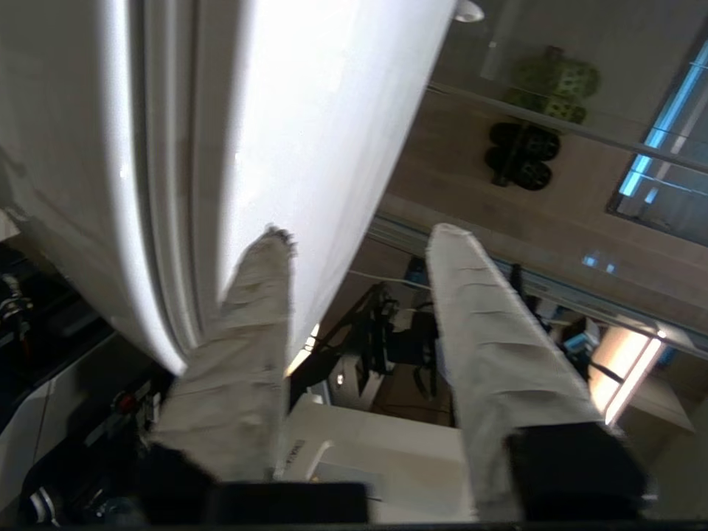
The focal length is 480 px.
the surface at (566, 179) camera depth (cm): 176
the surface at (245, 42) depth (from camera) (cm): 14
the surface at (696, 51) minus the surface at (281, 28) depth (cm): 139
closer one (the surface at (24, 137), the surface at (468, 214)): surface at (24, 137)
depth at the surface at (6, 139) (cm): 18
Distance (the surface at (24, 137), the surface at (245, 42)) (cm): 10
the surface at (468, 214) / the surface at (696, 51) distance (cm): 83
line length the surface at (281, 28) to the surface at (6, 139) (cm): 12
